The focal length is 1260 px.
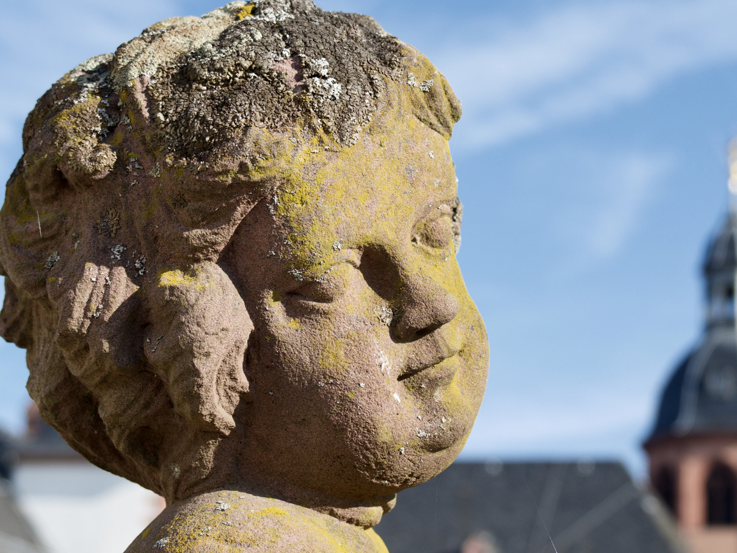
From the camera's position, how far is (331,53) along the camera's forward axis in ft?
9.82

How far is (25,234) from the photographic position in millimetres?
3139

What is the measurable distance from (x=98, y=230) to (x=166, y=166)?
0.25 meters

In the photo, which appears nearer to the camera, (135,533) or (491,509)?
(135,533)

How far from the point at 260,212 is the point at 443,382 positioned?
608 mm

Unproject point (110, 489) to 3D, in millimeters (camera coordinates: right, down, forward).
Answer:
(-6963, 5760, 34159)

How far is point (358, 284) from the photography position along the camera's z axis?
2.92 m

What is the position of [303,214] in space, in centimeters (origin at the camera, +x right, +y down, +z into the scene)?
(-15, -14, 285)

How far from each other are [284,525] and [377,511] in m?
0.37

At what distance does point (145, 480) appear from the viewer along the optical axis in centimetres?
328

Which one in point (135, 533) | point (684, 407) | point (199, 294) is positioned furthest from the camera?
point (684, 407)

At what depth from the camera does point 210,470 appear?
297cm

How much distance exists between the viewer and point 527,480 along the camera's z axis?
41498mm

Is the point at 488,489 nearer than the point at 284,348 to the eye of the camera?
No

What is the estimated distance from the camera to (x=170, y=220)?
2910 millimetres

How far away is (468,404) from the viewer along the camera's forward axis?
3.10 m

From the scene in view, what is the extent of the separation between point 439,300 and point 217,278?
0.53m

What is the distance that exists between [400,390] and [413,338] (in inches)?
5.2

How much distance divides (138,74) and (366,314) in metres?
0.80

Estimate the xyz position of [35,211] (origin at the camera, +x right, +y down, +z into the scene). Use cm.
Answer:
(-83, -16, 316)

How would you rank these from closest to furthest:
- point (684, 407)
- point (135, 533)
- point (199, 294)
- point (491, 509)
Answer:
point (199, 294), point (135, 533), point (491, 509), point (684, 407)

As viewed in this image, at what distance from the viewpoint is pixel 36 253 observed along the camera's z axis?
3131 millimetres

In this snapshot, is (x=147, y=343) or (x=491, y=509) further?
(x=491, y=509)
